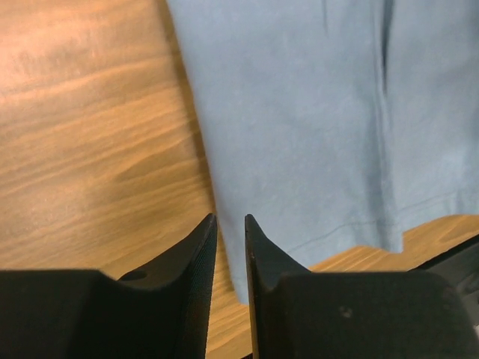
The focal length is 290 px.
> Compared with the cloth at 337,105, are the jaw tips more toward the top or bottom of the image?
Bottom.
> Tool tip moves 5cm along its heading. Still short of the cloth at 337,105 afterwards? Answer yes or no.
Yes.
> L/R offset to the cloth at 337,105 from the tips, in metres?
0.07 to the right
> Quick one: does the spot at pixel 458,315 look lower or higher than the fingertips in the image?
Lower.
